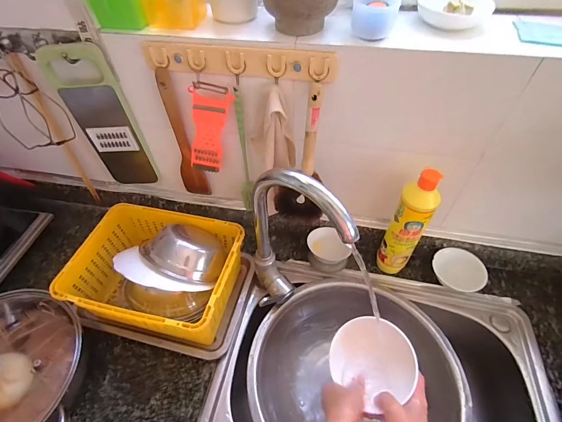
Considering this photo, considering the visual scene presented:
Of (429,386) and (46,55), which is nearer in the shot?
(46,55)

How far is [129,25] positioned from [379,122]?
430mm

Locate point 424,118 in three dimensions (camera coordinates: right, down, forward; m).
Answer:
(0.236, -0.151, 0.530)

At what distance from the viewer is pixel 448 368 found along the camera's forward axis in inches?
20.80

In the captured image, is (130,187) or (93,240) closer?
(93,240)

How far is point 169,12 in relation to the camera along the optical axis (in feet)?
1.444

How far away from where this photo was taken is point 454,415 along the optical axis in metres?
0.496

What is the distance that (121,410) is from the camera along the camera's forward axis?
485 mm

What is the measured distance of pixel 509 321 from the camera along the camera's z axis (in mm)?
570

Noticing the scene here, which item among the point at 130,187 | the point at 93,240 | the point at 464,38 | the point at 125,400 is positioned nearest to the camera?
the point at 464,38

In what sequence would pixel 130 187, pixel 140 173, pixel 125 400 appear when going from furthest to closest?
pixel 130 187, pixel 140 173, pixel 125 400

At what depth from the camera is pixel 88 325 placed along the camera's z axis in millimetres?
548

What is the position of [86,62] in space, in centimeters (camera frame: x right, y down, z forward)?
(-31.1, -23.4, 49.2)

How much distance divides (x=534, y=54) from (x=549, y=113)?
16.9 cm

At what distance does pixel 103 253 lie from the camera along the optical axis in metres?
0.604

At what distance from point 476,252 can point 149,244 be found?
0.624m

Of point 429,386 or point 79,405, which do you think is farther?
point 429,386

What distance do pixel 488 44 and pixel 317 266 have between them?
1.475ft

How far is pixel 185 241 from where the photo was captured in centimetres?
53.4

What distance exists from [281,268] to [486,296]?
400 millimetres

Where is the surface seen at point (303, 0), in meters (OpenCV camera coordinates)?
(0.027, -0.262, 0.401)

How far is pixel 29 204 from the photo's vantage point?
2.660 feet

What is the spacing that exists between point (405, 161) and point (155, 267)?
0.480 metres
